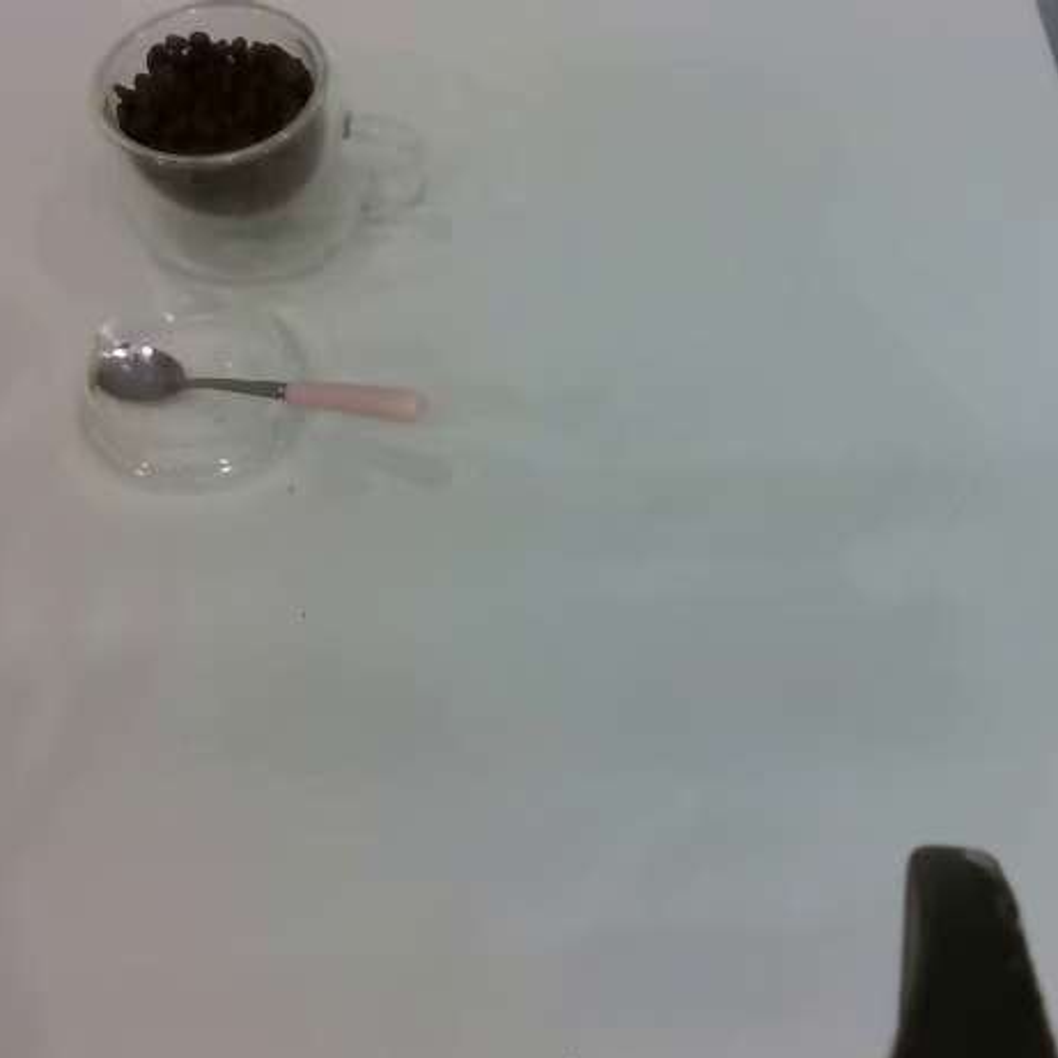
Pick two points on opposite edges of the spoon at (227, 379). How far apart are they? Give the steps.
Physical size: about 12.4 cm
Opposite edges: (95, 370), (415, 393)
Size in the image = sqrt((415 - 95)^2 + (393 - 370)^2) = 321 px
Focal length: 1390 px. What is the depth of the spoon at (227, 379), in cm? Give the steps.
Depth = focal length * physical size / size in the image = 1390 * 12.4 / 321 = 53.7 cm
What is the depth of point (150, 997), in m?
0.441
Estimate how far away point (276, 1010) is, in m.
0.440
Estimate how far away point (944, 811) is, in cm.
47.9
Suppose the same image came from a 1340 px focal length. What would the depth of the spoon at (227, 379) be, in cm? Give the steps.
Depth = focal length * physical size / size in the image = 1340 * 12.4 / 321 = 51.8 cm
